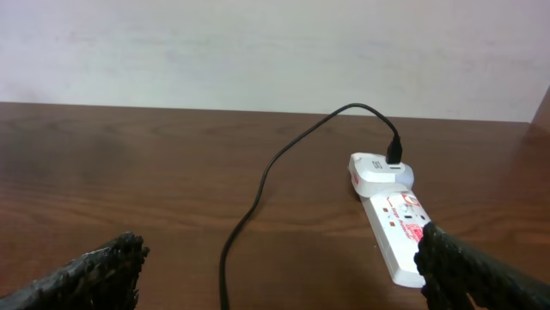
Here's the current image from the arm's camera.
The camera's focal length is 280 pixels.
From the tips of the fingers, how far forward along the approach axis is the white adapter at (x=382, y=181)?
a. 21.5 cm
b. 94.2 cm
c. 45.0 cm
a.
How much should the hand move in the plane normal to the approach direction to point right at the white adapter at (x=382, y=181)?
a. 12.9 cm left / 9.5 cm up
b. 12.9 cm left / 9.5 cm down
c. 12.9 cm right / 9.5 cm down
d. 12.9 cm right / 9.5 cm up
c.
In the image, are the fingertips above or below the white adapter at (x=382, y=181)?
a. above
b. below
b.
